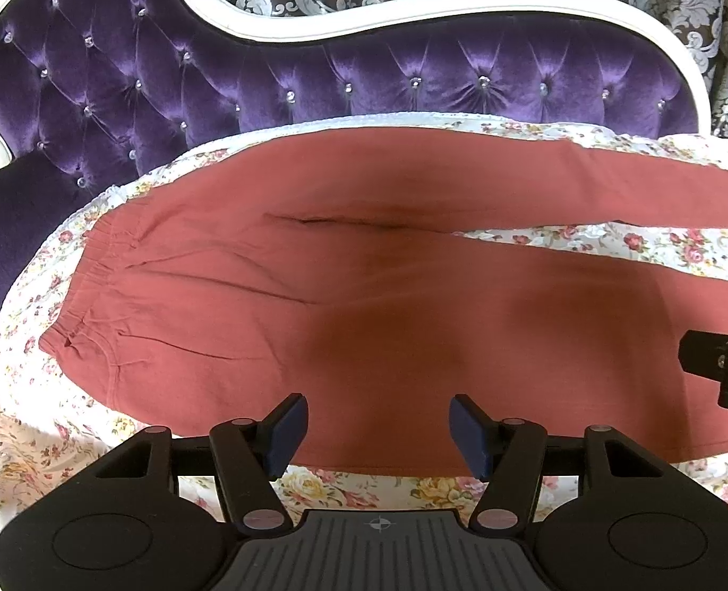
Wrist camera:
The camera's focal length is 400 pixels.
So how far away from us is the purple tufted sofa at (223, 80) in this picture, in cm?
53cm
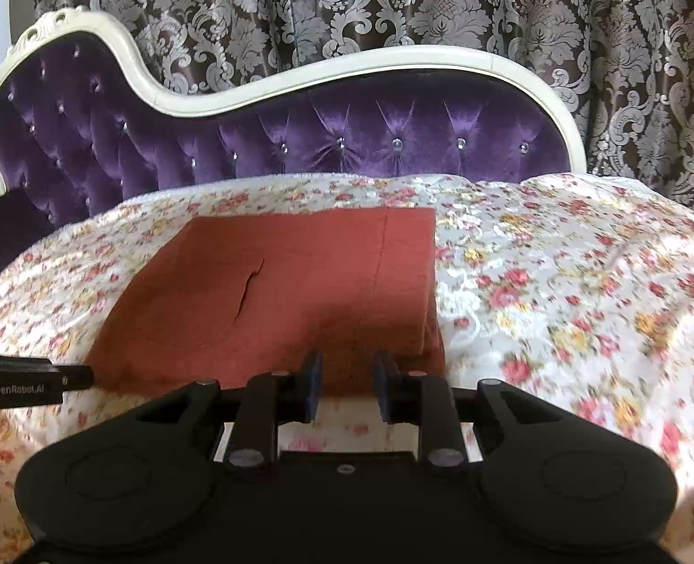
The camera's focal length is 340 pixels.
So how far away from us is the purple tufted backrest at (344, 137) in this picture, in cm?
48cm
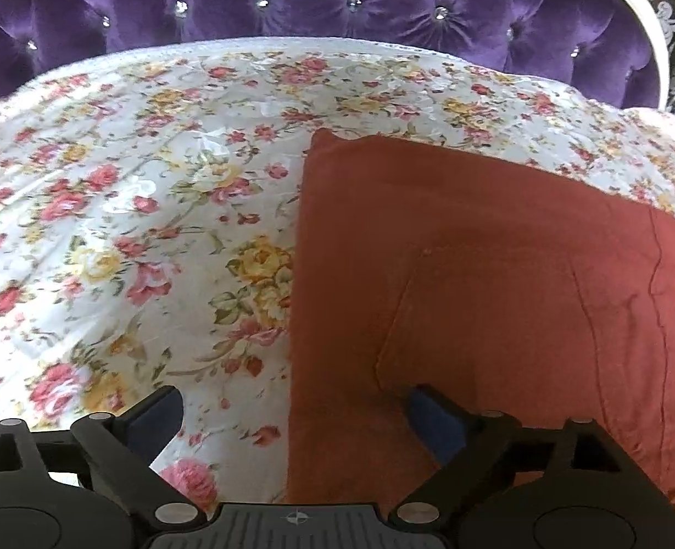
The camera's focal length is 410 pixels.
So how far away from us is the floral bedspread at (79, 239) in this picture, in cm?
19cm
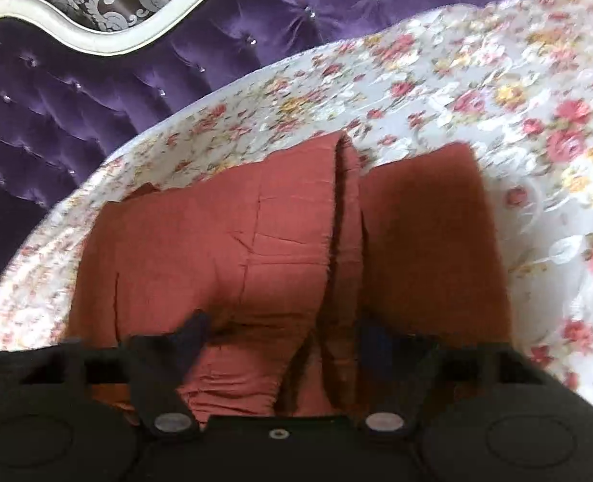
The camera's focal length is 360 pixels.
So how far away from us is pixel (183, 134) in this picture, in cm?
45cm
